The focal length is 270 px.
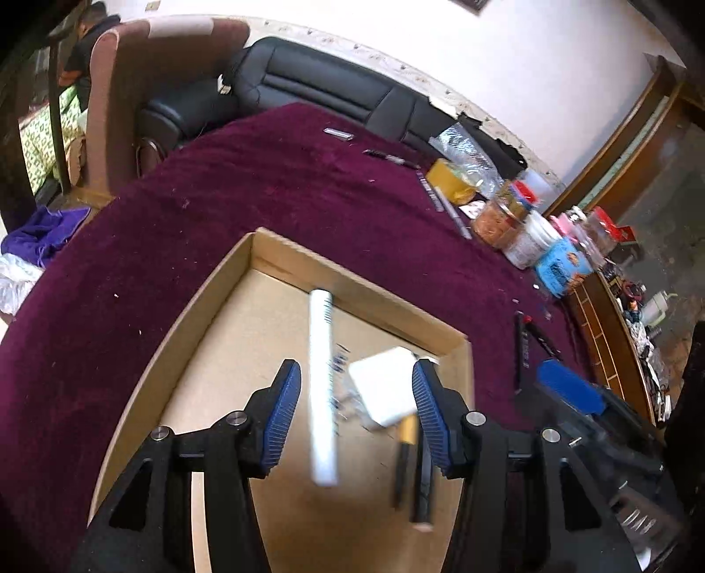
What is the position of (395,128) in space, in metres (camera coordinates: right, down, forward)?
(0.209, -0.848, 1.154)

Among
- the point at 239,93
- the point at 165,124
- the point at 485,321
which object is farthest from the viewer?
the point at 239,93

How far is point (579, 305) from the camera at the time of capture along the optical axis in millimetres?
478

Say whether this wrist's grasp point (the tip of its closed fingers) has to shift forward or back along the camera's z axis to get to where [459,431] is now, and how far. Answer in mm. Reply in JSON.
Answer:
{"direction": "back", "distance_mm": 57}

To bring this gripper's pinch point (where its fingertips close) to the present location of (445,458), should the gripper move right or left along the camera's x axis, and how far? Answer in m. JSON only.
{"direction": "right", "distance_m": 0.027}

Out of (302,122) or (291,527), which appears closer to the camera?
(291,527)

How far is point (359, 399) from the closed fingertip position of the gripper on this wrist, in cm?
5.0

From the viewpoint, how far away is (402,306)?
21.2 centimetres

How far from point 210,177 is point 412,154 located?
48.3cm

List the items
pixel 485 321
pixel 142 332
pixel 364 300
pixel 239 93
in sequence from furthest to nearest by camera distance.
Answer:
1. pixel 239 93
2. pixel 485 321
3. pixel 364 300
4. pixel 142 332

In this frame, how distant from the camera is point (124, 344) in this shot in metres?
0.129

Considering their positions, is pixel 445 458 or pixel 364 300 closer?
pixel 445 458

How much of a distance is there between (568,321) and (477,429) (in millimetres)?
593

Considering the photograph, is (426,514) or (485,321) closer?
(426,514)

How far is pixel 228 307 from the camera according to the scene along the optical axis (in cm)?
18.2

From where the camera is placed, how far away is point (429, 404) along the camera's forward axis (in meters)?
0.092

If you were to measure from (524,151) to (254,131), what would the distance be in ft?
5.675

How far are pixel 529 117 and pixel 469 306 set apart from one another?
1660 mm

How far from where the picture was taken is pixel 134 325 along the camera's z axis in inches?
5.48

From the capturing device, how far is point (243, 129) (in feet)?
1.059

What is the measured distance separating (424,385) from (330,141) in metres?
0.451

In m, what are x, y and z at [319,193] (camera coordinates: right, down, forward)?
(-0.041, -0.127, 0.312)

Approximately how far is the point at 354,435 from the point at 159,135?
1236 mm

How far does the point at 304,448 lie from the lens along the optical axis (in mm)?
151

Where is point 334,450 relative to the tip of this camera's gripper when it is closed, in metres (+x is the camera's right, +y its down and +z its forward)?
(-0.011, 0.059, 0.018)

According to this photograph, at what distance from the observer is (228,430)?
0.069 m

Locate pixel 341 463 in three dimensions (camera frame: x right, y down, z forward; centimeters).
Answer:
(-0.8, 10.9, 15.4)
